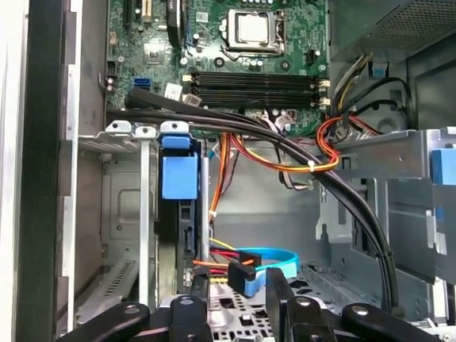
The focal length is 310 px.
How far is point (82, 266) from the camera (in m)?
0.24
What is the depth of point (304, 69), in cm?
35.5
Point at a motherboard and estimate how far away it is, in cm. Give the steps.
Pixel: (230, 32)
Endpoints: (107, 48), (325, 48)
Size in the image = 325 − 107 = 218 px
True size ≈ 24.3 cm
Depth = focal length × true size ÷ size in the image = 310 × 24.3 ÷ 218 = 34.6 cm
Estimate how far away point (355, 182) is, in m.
0.30
